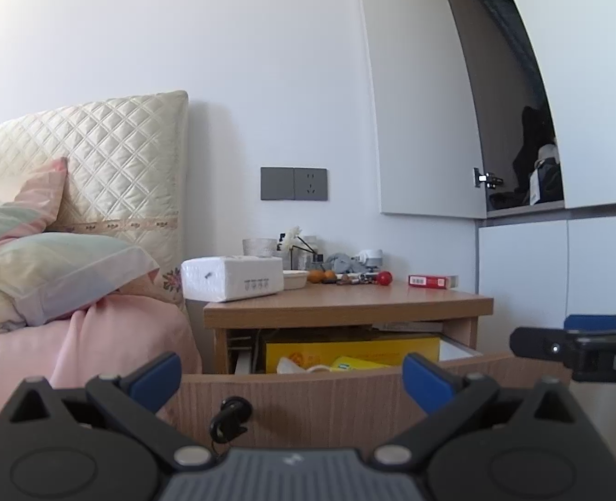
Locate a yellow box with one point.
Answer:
(354, 350)

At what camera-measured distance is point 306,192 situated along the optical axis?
34.71 inches

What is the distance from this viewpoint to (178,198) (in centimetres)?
73.1

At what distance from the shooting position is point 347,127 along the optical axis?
0.903 m

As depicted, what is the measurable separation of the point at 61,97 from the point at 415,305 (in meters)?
1.080

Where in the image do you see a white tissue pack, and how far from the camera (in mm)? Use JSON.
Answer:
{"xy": [232, 278], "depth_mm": 444}

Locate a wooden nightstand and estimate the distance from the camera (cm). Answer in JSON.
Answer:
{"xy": [345, 301], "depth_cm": 44.3}

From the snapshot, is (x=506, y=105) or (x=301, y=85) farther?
(x=506, y=105)

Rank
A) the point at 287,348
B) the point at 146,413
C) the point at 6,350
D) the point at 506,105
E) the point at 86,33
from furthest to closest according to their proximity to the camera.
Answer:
the point at 506,105 → the point at 86,33 → the point at 287,348 → the point at 6,350 → the point at 146,413

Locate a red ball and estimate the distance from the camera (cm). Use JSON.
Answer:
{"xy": [385, 278], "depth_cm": 67.3}

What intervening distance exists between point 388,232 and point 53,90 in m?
1.106

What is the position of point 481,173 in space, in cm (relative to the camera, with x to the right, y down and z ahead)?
(53.7, -24.5, 94.1)

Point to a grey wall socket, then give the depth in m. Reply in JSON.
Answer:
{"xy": [299, 185], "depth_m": 0.879}

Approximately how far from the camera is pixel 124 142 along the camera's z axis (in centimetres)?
67.5

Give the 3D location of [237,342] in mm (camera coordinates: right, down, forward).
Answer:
(-98, 127, 454)

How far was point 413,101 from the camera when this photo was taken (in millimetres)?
910

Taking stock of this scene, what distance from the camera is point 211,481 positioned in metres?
0.047

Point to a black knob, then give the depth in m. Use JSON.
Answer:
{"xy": [232, 414], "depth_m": 0.211}

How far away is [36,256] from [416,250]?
2.907 feet

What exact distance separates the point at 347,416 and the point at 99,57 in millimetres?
1118

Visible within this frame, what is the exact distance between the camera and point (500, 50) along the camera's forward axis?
968 millimetres

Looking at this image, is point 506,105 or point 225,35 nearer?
point 225,35

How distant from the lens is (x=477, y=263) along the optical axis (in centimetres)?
96.4
